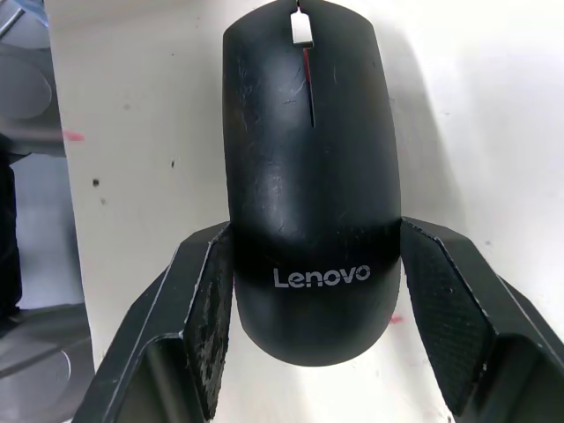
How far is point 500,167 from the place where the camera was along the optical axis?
0.505 feet

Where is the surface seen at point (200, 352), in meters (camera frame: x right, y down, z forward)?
(-0.015, 0.026, 0.062)

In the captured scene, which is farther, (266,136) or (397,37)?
(397,37)

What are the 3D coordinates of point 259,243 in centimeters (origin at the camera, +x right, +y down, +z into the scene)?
(-0.6, 0.9, 9.0)

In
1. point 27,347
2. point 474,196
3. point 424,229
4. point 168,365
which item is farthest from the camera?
point 27,347

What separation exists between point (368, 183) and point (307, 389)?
101 millimetres

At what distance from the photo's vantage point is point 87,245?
0.15m

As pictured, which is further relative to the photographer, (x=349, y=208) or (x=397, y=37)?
(x=397, y=37)

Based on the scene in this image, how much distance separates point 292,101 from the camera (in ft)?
0.30

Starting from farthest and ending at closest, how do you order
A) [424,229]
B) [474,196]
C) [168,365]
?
[474,196]
[424,229]
[168,365]

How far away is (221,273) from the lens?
8.1cm

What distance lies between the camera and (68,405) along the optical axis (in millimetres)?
285

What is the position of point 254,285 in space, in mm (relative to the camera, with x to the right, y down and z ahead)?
(-7, 20, 93)

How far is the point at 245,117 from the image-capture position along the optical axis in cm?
9.8

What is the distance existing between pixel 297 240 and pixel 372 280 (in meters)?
0.02

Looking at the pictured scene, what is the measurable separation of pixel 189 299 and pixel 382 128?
0.07 meters

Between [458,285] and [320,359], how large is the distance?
0.152 feet

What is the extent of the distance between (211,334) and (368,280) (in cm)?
4.3

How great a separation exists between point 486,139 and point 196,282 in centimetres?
15.0

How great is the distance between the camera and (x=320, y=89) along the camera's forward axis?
0.09m

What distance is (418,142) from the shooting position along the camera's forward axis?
155mm

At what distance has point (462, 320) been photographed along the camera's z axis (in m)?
0.06

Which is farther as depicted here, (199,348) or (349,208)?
(349,208)
